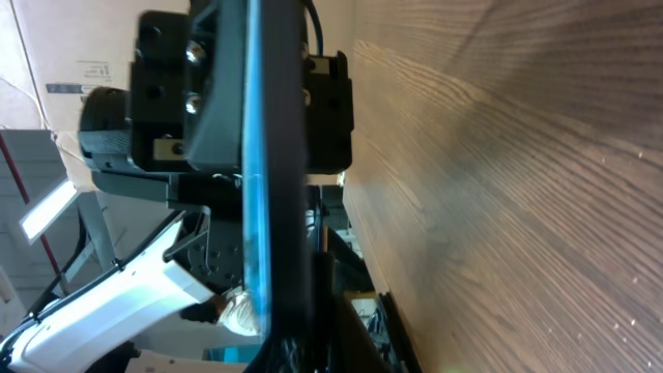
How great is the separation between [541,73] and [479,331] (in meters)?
0.22

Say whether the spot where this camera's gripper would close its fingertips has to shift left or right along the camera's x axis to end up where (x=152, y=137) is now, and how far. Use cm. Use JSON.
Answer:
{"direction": "left", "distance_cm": 8.2}

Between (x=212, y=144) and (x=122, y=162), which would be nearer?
(x=212, y=144)

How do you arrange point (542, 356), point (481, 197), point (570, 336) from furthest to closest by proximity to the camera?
point (481, 197), point (542, 356), point (570, 336)

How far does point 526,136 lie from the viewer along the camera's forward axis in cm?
24.3

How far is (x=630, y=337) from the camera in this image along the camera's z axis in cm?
17.6

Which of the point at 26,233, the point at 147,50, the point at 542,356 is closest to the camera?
the point at 147,50

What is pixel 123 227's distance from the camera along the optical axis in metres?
3.50

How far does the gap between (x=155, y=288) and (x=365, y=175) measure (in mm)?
455

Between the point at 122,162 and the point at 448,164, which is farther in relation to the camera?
the point at 448,164

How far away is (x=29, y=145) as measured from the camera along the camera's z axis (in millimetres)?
2732

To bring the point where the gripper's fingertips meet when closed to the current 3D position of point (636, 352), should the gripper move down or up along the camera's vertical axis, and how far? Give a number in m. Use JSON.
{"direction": "down", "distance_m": 0.052}

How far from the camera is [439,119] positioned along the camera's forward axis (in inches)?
14.46

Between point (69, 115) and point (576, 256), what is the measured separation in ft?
2.87

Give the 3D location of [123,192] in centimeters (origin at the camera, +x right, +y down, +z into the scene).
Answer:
(-14.2, 0.5, 23.1)

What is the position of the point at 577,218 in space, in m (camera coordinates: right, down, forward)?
(0.153, 0.020, 0.204)

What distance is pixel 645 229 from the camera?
16.7 cm

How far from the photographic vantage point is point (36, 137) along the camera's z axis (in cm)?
272.2

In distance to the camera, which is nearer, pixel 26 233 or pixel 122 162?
pixel 122 162

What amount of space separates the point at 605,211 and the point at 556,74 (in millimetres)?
92

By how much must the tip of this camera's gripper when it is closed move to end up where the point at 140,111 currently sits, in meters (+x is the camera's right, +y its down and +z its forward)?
(-0.084, -0.068, 0.054)

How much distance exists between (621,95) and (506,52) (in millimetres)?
103

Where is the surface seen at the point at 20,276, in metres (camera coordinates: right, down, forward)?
(-2.545, 0.752, 2.750)

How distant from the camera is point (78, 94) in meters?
0.69

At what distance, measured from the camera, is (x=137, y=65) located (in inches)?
5.69

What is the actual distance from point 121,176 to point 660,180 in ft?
1.00

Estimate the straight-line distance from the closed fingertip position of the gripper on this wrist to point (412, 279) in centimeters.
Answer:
38.5
